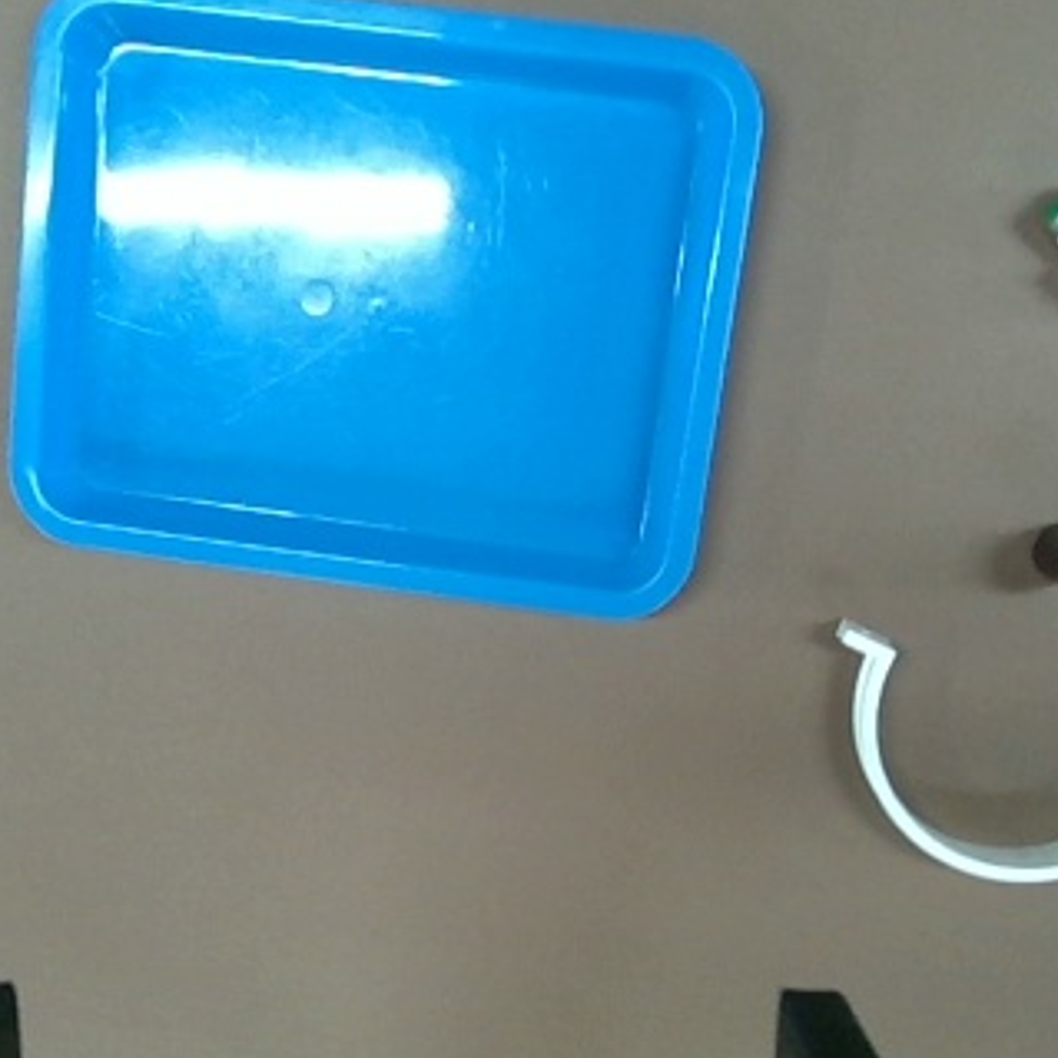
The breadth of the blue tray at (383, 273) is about 32.8cm.
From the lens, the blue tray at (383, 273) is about 61.7cm away.
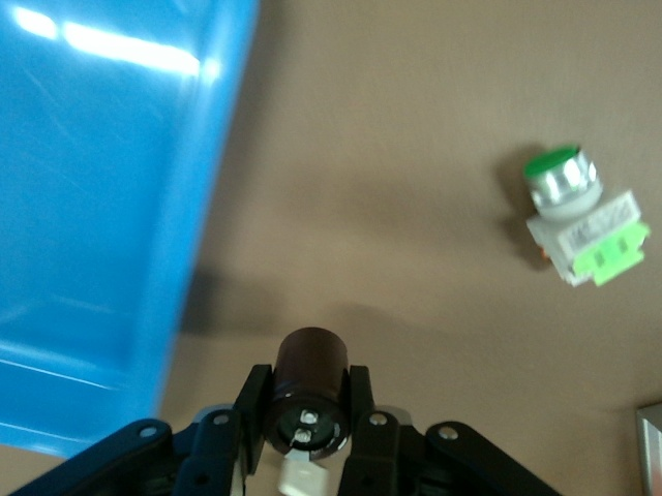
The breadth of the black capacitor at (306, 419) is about 2.5cm.
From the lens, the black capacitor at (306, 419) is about 13.1cm away.
